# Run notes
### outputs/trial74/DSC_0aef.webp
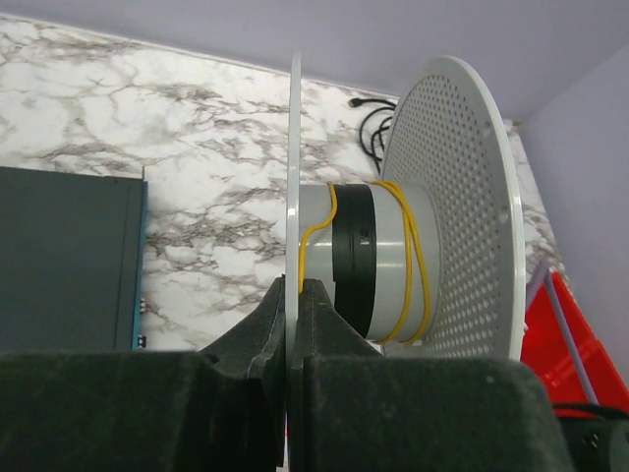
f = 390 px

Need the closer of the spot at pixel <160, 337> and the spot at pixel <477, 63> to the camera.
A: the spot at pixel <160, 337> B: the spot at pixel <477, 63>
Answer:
A
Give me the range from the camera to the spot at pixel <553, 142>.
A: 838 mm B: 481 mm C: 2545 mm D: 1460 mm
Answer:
A
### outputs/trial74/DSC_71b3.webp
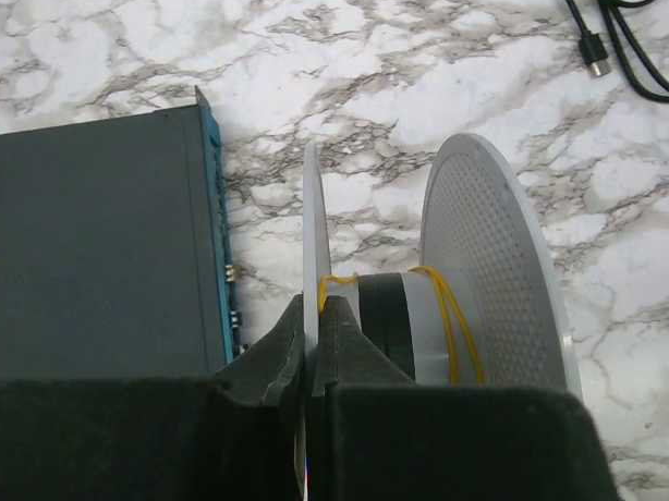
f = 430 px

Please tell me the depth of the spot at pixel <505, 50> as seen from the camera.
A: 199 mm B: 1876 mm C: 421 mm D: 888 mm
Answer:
C
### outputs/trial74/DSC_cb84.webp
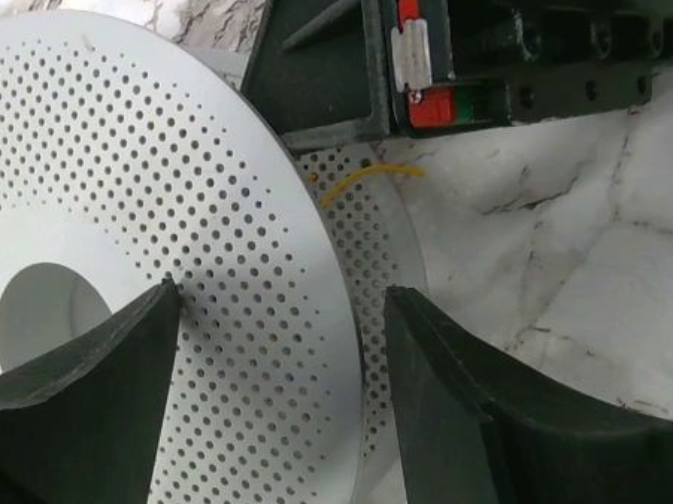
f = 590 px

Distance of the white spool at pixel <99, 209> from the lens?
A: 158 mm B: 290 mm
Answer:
A
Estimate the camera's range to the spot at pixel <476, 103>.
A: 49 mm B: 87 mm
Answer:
B
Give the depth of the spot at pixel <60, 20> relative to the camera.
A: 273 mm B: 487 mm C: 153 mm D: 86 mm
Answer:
C
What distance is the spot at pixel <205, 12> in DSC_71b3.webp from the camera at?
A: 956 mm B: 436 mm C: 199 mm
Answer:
B
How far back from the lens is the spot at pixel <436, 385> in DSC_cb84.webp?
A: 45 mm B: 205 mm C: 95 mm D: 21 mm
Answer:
C
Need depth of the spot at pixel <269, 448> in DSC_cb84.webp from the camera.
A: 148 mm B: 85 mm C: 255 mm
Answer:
A
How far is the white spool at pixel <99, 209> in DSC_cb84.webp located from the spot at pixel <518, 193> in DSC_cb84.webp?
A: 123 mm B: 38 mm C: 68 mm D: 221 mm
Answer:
A
